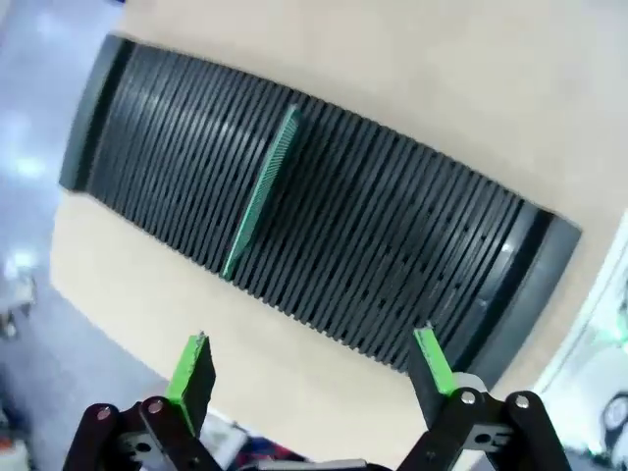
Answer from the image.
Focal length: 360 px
> The rack at (392, 245) is how far from the camera?
Approx. 27.3 centimetres
> Give an estimate of the distance between the point at (603, 137) and the rack at (392, 245).
Approx. 22.6 centimetres
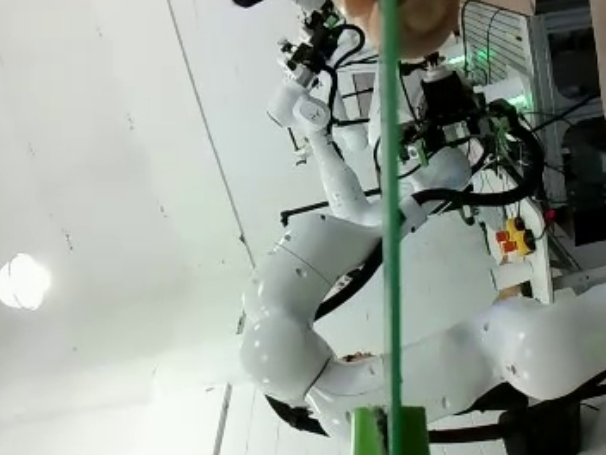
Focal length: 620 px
> The point at (179, 392) is how far from the camera?
Approx. 432.1 centimetres
> Give an estimate of the distance between the point at (30, 92) and the point at (257, 424).
Approx. 333.3 centimetres
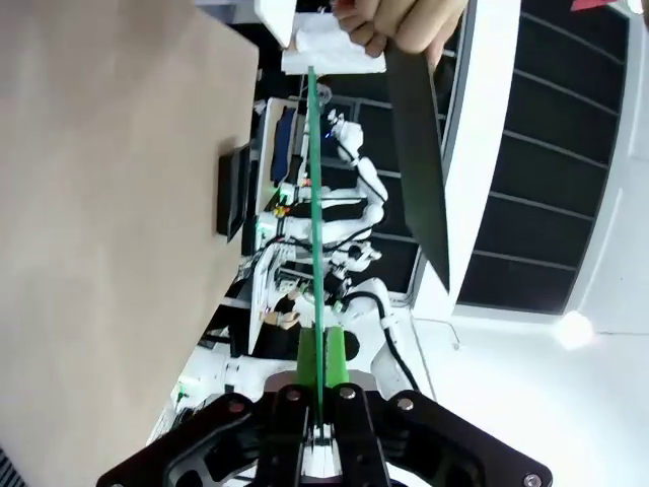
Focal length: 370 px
> The point at (531, 23) is how far from the camera?
Approx. 378.2 centimetres
> Give an estimate of the distance between the point at (168, 307) and the point at (432, 273).
Approx. 486.3 centimetres
